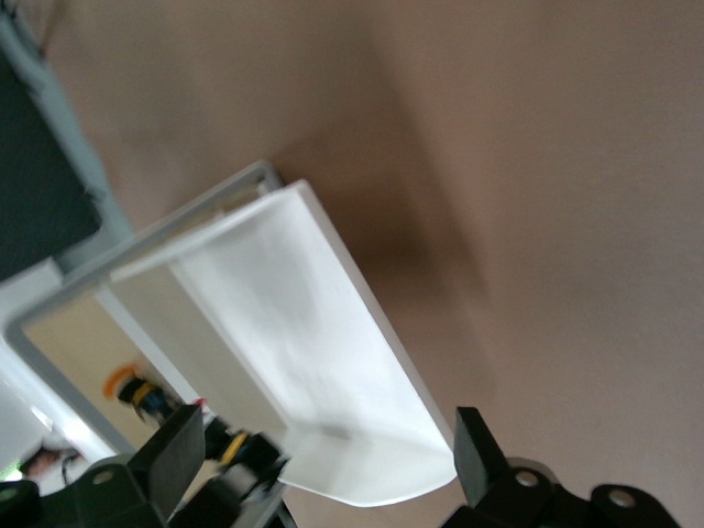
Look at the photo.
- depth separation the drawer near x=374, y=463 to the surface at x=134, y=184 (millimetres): 301
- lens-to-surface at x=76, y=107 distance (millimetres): 646
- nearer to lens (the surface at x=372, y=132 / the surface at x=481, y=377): surface at x=372, y=132
